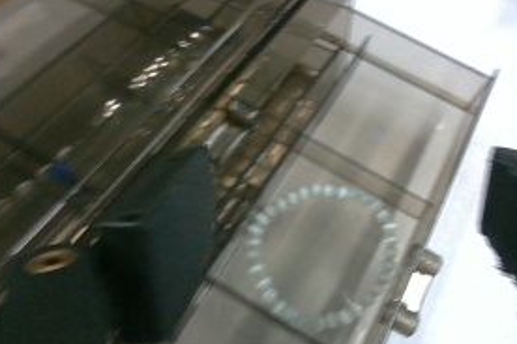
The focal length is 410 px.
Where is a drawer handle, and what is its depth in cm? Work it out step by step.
Position in the image: (431, 260)
Edges: (402, 333), (432, 252)
Apparent size = √((432 - 402)² + (333 - 252)²) = 86 px
True size ≈ 3.3 cm
Depth = focal length × true size / apparent size = 410 × 3.3 / 86 = 15.7 cm
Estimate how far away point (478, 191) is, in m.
0.231
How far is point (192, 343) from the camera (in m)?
0.185
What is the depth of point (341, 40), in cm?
22.2
